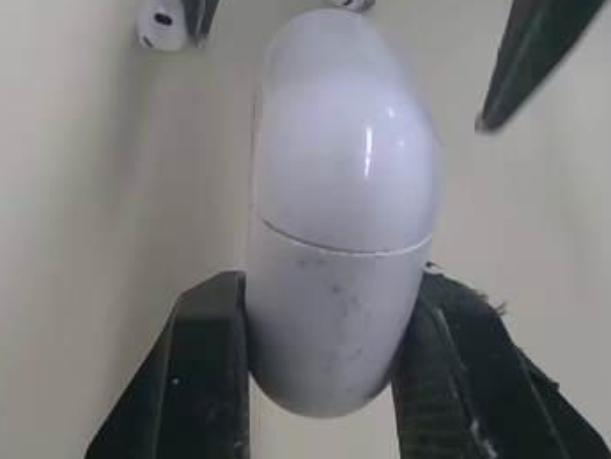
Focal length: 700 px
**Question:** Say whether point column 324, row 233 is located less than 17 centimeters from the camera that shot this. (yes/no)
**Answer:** Yes

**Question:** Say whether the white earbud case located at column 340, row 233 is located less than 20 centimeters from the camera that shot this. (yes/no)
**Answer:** Yes

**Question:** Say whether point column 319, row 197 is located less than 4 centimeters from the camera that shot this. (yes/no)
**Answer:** No

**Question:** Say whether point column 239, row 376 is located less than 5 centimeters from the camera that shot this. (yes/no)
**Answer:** No

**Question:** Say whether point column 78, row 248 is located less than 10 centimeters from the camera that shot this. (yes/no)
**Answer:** No

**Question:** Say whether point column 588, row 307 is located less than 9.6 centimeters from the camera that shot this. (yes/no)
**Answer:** No

